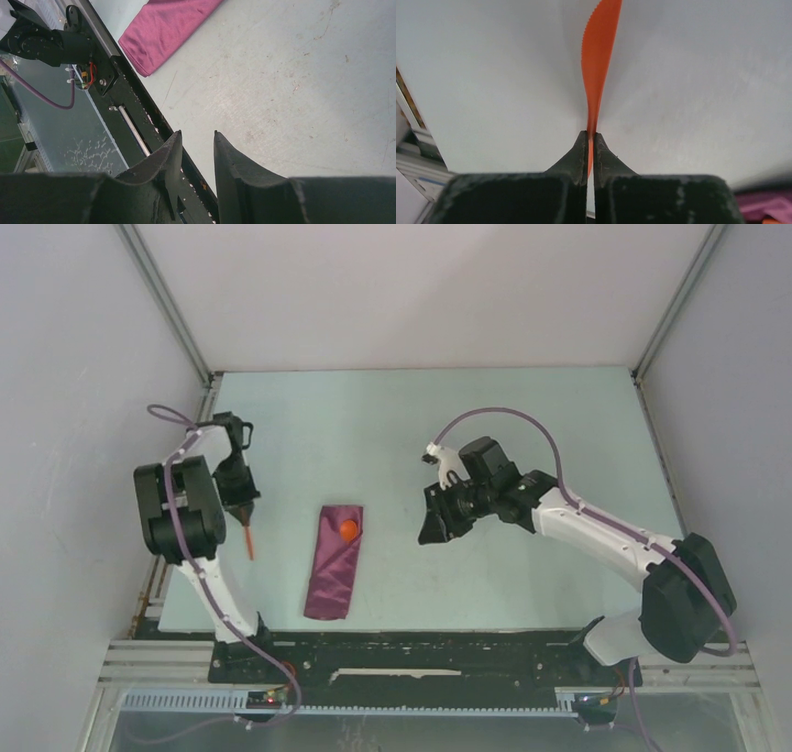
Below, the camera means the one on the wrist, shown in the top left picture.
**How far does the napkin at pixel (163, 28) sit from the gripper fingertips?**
8.1 in from the fingertips.

